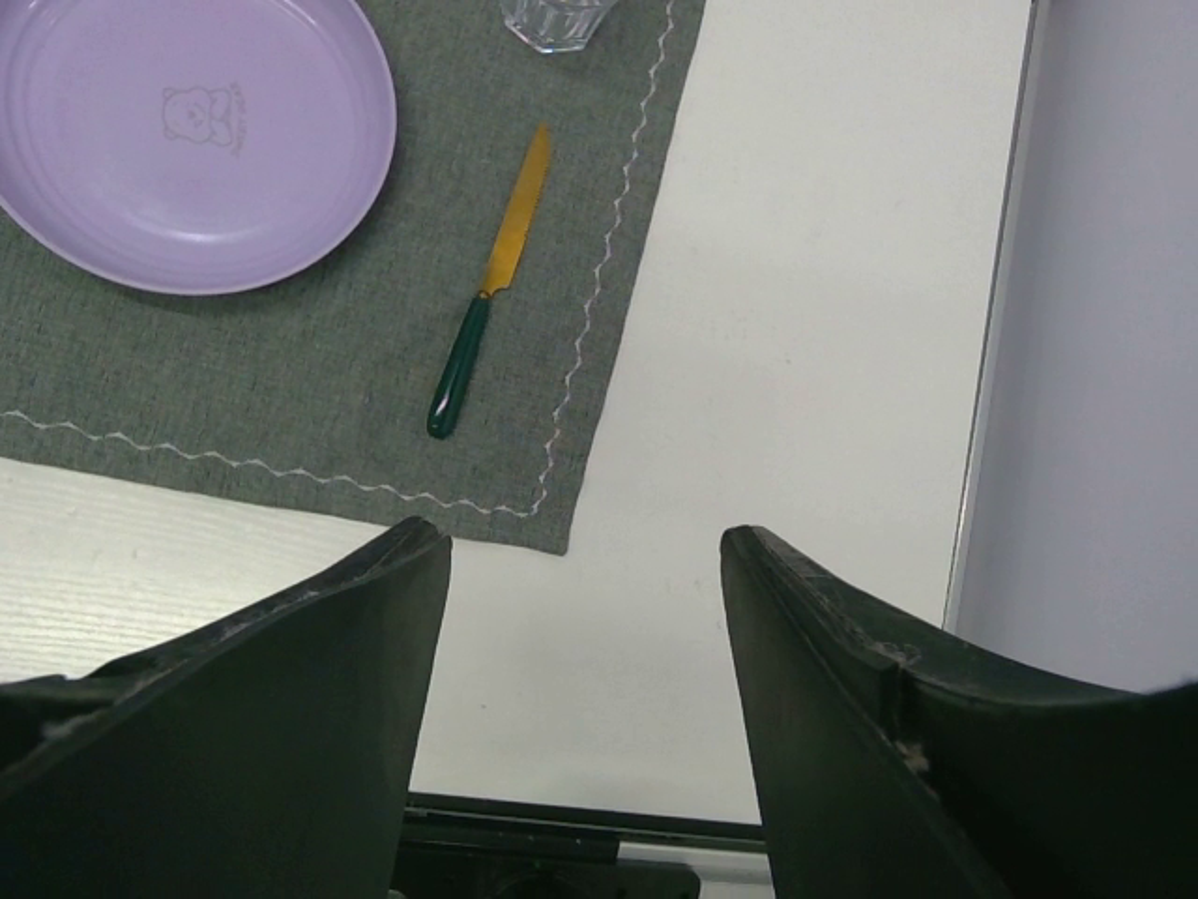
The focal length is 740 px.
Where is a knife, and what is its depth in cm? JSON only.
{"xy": [521, 206], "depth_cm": 42.7}
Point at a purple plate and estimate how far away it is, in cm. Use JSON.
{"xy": [197, 145], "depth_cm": 37.9}
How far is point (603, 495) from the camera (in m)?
0.431
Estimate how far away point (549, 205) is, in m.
0.434
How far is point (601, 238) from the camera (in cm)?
44.1
